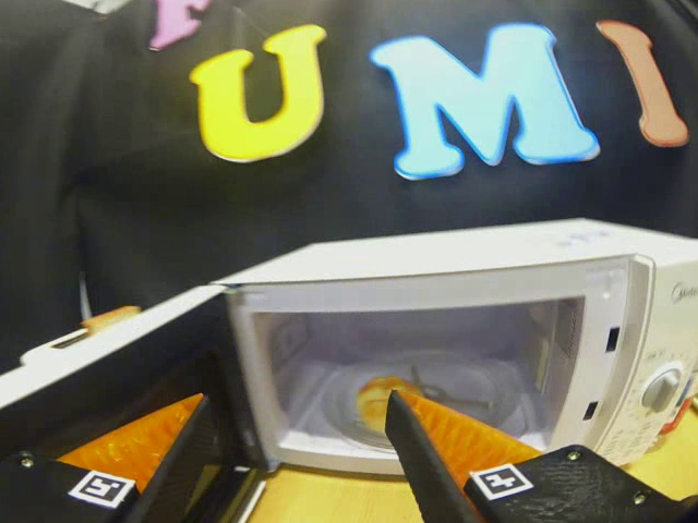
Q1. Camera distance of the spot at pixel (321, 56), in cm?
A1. 56.4 cm.

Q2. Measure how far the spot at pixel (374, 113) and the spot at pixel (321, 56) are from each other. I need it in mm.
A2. 180 mm.

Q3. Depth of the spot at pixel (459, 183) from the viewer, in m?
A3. 0.533 m.

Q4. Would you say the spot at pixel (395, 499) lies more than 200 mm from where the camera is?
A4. Yep.

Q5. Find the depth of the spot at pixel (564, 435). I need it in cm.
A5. 22.7 cm.

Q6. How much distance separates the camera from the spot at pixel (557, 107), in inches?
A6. 17.9 in.

